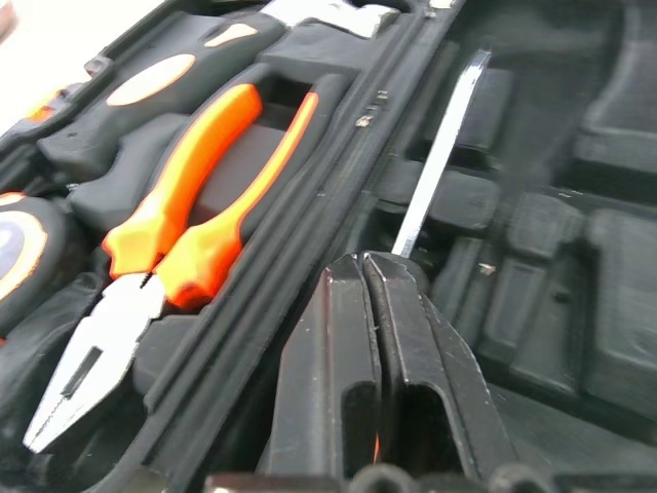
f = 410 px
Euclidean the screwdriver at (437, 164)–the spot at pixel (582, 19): 10.0 cm
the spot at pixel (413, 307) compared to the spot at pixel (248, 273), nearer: the spot at pixel (413, 307)
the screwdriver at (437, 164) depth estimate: 12.7 cm
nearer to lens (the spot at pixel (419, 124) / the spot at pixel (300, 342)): the spot at pixel (300, 342)
